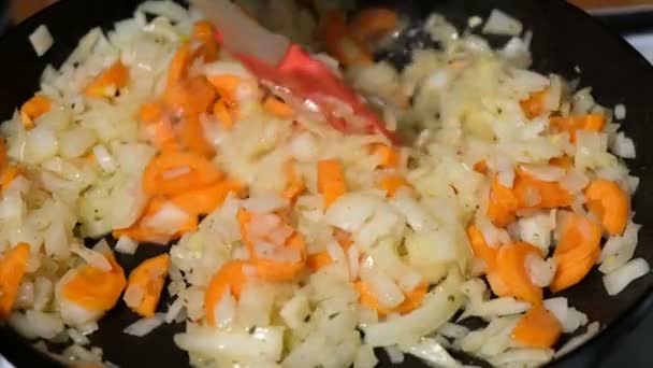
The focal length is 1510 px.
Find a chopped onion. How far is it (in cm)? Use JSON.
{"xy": [625, 276], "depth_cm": 50.5}
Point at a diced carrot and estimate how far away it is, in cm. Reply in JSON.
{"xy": [178, 173], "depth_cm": 53.7}
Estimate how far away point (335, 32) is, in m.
0.61
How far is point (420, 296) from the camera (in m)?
0.50
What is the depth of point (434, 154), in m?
0.55
